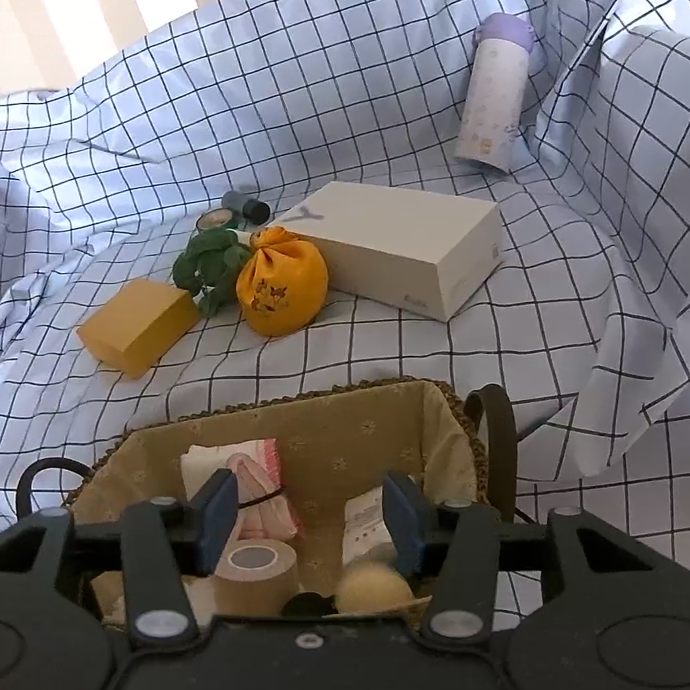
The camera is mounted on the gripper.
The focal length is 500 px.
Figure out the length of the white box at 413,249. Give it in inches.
Estimated 6 in.
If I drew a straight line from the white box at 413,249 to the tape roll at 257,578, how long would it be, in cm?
It comes to 23 cm.
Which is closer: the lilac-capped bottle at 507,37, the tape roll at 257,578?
The closer one is the tape roll.
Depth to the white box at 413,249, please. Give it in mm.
It's 328 mm away.
